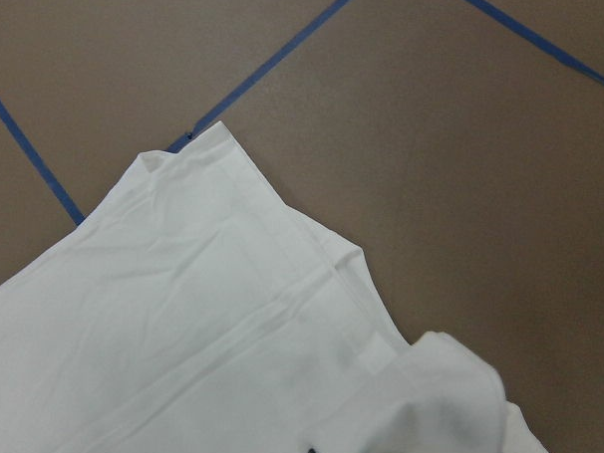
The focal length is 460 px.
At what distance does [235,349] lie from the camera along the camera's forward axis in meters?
0.348

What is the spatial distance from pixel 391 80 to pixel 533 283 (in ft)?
0.658

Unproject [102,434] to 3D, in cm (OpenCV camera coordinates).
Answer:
(-15.2, 15.8, 34.8)

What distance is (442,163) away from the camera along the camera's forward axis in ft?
1.195

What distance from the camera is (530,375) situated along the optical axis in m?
0.305

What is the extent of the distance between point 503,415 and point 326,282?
0.145m

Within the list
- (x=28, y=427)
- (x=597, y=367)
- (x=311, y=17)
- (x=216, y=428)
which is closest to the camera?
(x=597, y=367)

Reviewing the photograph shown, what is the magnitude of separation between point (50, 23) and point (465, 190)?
0.478 metres

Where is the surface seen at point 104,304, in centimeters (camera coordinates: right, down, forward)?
(-16.4, 6.4, 38.0)

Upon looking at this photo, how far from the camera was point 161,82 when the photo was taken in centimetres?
45.0

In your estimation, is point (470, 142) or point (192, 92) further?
point (192, 92)

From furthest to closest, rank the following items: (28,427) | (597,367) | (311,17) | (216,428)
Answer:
(311,17)
(28,427)
(216,428)
(597,367)

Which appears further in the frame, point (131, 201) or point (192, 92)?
point (192, 92)

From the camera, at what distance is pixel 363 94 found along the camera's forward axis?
39.9 cm

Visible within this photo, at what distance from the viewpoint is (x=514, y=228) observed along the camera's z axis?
337mm

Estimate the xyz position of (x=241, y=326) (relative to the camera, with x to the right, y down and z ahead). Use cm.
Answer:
(-4.6, 7.6, 35.3)

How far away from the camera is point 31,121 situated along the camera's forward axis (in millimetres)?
468

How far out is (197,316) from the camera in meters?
0.362

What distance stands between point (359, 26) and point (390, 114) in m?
0.099

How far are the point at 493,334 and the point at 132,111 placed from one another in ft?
1.222

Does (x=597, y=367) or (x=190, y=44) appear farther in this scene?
(x=190, y=44)

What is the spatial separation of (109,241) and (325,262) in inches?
7.51

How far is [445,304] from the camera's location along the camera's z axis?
13.00 inches
